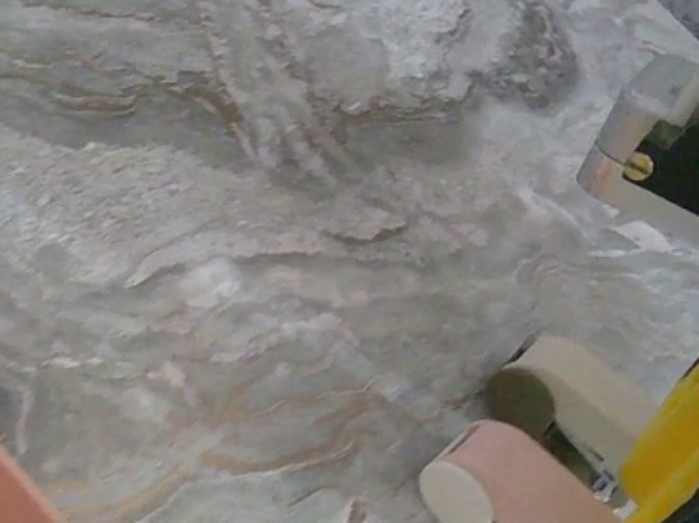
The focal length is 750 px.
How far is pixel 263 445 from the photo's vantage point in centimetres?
22.4

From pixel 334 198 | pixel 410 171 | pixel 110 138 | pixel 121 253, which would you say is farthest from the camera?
pixel 410 171

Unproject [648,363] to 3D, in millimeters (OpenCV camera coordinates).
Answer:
(129, 44, 327)

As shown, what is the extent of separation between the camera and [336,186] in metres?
0.302

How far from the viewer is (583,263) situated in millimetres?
346

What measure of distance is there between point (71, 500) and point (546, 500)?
132mm

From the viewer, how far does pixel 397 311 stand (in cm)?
27.9

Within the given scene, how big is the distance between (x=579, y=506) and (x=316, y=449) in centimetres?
8.0

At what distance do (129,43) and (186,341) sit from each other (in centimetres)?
13.2

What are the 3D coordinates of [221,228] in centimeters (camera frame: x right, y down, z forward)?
(-4.5, -1.1, 26.5)

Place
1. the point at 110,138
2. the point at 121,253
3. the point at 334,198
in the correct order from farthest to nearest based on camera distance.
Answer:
the point at 334,198 > the point at 110,138 > the point at 121,253

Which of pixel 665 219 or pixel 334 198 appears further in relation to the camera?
pixel 334 198

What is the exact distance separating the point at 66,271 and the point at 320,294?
8.7 centimetres

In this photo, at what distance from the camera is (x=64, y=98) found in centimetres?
26.7

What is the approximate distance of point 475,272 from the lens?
31.0 centimetres

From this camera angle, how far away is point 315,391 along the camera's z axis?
24.3 centimetres

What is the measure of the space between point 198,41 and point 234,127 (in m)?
0.047

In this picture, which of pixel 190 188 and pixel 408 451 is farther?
pixel 190 188

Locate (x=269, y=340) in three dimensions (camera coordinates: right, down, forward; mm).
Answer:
(-27, 26, 247)

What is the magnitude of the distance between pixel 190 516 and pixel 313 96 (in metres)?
0.191

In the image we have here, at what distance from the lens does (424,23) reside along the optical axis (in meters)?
0.401

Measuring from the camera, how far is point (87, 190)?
24.9 cm

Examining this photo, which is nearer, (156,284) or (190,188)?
(156,284)
